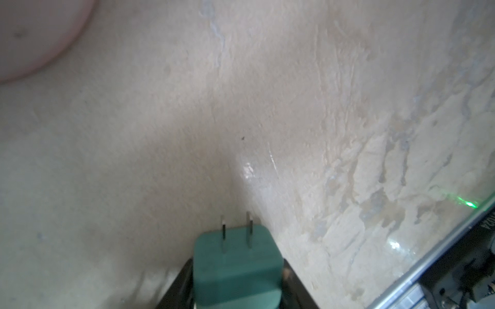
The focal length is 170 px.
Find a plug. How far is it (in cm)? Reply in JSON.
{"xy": [238, 264], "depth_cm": 7.6}
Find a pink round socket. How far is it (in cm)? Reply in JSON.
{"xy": [40, 26], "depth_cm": 5.6}
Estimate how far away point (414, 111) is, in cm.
11.1
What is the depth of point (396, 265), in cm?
14.7
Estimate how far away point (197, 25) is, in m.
0.071
